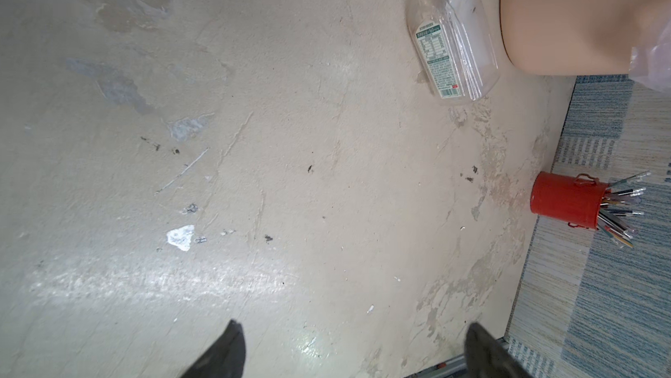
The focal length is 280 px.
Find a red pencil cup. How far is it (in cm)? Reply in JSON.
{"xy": [566, 198], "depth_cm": 55.7}
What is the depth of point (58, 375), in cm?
16.3
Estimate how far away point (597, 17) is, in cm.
32.0
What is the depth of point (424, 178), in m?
0.35
